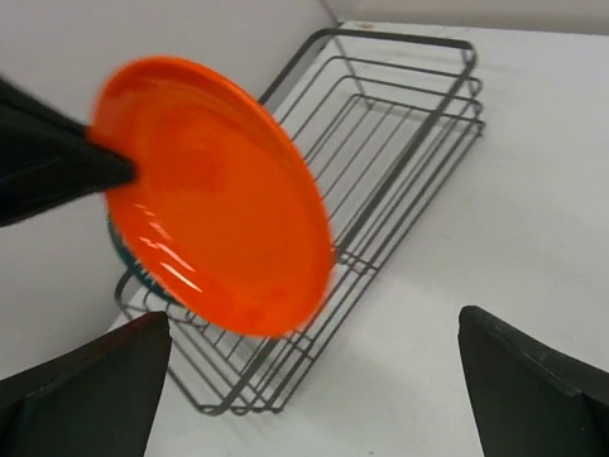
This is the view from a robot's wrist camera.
- which is nearer, the orange plate at pixel (215, 201) or the rack at pixel (392, 125)
- the orange plate
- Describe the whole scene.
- A shiny orange plate is held up by a dark gripper in front of a long grey wire rack. The rack stands on a plain white surface beside a pale wall, and part of a dark green round object shows behind the orange plate. Two dark gripper parts also reach in at the lower corners.
- If I'm looking through this camera, how far away is the surface at (604, 352)? No need to be exact.
- 36 cm
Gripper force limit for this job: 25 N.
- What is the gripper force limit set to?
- 25 N
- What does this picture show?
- A dark gripper holds a glossy orange plate above a grey wire rack on a white surface.
- how far is it the surface at (375, 20) to the surface at (87, 159)
No need to be exact.
- 62 cm
- how far is the rack at pixel (392, 125) from the orange plate at pixel (215, 201) in real life
No need to be exact.
- 40 cm
